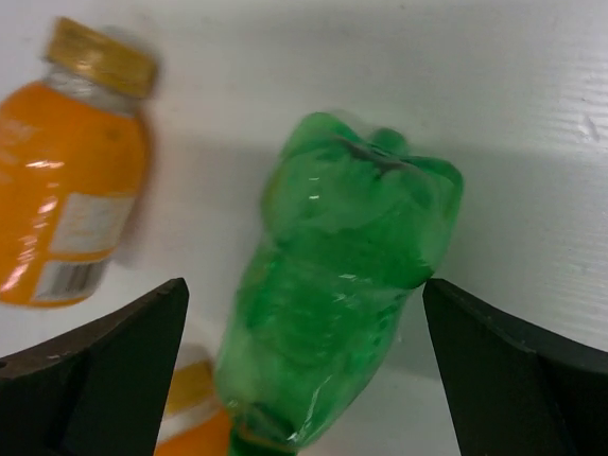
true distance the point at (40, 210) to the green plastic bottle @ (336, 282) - 13 cm
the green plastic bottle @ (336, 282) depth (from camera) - 12 cm
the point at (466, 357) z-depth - 11 cm
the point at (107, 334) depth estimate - 10 cm
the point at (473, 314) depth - 10 cm
